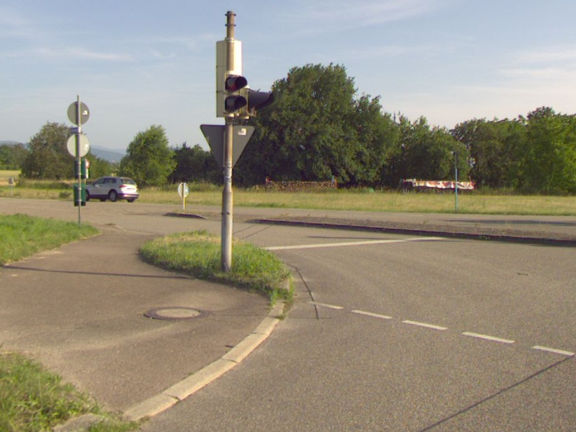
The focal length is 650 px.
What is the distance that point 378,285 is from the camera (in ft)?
30.8

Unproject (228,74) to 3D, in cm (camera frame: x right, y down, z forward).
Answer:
(-85, -192, 906)

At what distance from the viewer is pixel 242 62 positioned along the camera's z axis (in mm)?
9758

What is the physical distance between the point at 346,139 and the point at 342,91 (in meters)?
5.71

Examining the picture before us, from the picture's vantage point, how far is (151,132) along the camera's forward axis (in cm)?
6663

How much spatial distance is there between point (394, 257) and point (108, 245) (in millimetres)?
5962

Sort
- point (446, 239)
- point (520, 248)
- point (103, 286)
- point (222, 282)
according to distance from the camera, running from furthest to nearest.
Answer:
point (446, 239), point (520, 248), point (222, 282), point (103, 286)

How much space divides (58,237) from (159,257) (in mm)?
3727

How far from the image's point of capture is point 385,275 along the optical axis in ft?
34.1

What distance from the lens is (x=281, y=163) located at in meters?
77.8

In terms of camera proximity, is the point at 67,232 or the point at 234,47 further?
the point at 67,232

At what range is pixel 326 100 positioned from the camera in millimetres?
77496

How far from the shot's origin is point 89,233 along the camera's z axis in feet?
52.0

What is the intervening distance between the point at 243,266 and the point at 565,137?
6793 cm

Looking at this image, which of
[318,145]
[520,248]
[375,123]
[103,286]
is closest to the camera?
[103,286]

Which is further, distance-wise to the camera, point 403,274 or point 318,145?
point 318,145

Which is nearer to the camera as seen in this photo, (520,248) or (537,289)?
(537,289)

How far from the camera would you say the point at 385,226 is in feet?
65.9

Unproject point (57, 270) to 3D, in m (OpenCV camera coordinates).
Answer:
(-3.64, 0.83, 10.05)

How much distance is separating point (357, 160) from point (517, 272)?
68265 millimetres

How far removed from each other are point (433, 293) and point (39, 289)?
517 centimetres

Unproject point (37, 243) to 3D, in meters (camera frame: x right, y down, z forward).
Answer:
(-5.05, 0.54, 12.77)

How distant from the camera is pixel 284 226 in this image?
21.2 meters
